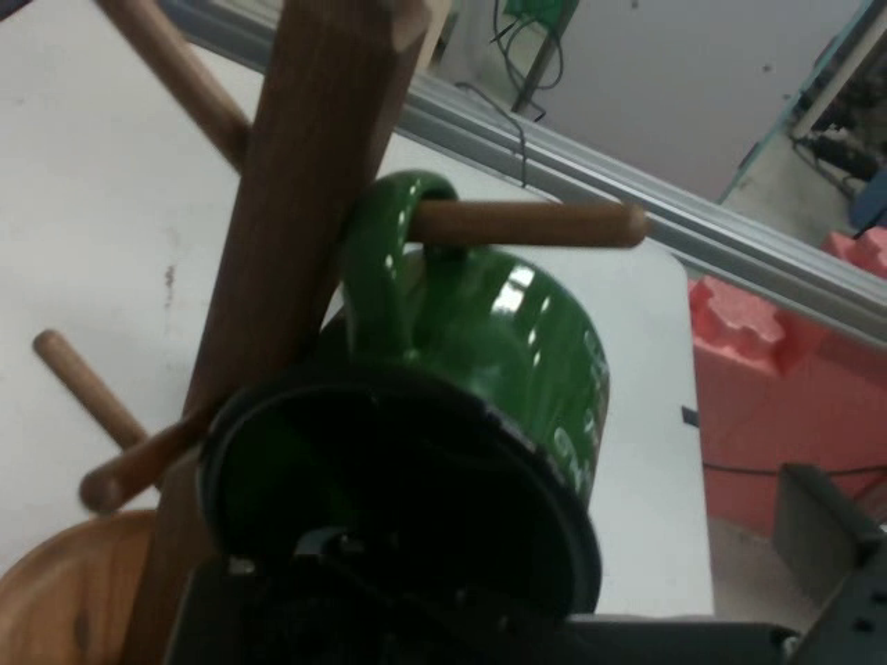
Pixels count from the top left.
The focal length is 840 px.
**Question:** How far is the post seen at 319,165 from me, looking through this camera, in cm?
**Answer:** 17.0 cm.

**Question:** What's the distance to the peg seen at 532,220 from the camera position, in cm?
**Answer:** 16.6 cm.

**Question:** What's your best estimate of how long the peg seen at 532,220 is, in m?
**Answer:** 0.048 m.

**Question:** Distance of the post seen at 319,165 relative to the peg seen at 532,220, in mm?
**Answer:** 45 mm.

